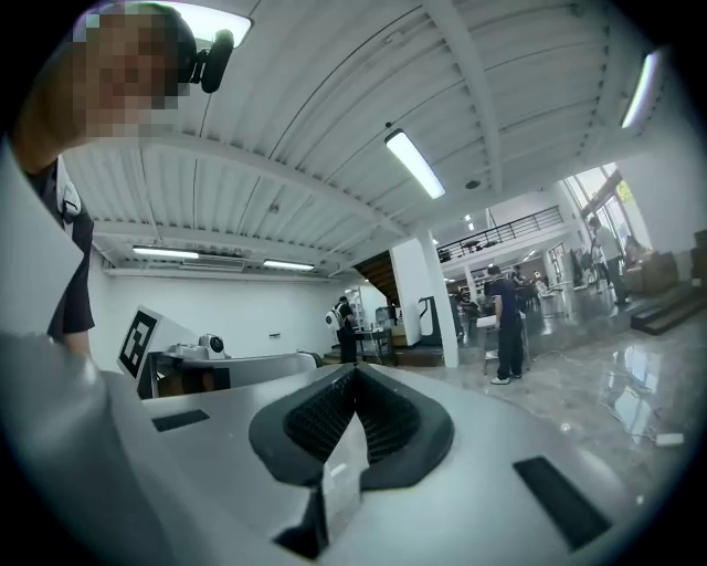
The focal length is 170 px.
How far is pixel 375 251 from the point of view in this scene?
374.7 cm

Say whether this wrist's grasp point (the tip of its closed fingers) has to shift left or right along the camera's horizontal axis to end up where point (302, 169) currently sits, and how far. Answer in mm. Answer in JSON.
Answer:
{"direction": "left", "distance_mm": 559}

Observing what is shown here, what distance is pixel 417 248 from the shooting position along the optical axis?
4.344 meters

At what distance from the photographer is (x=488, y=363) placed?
7.036 ft

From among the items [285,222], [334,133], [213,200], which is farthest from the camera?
[285,222]

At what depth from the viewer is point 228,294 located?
339.5cm

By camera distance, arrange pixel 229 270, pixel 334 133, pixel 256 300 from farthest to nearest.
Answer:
1. pixel 256 300
2. pixel 229 270
3. pixel 334 133

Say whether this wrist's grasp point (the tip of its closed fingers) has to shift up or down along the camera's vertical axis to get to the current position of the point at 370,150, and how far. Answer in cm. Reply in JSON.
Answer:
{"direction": "up", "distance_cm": 143.8}

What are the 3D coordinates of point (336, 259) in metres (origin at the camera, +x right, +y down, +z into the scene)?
(-0.411, -0.543, 4.008)

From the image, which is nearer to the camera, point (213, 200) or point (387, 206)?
point (213, 200)

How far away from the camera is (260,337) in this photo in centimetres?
370.4

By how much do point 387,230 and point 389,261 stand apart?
1.049 m

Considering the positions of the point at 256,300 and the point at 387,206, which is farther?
the point at 256,300

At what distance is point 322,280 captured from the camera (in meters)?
5.042

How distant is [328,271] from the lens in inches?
201.32

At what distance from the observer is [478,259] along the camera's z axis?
6335mm

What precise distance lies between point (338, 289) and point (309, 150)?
4.512 m

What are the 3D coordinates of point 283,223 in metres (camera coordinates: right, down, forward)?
(-1.135, -0.937, 2.509)

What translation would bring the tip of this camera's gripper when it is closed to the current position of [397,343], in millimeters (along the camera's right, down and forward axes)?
(980, 1318, 3400)

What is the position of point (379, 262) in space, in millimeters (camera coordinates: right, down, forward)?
(704, -511, 4425)

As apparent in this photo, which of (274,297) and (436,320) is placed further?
(274,297)

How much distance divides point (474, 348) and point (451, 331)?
52.1 cm

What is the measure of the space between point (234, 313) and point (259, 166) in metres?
3.406

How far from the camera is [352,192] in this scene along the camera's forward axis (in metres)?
2.137

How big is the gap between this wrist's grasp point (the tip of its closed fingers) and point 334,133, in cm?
182.5

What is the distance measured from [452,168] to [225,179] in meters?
2.775

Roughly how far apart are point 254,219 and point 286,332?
3046mm
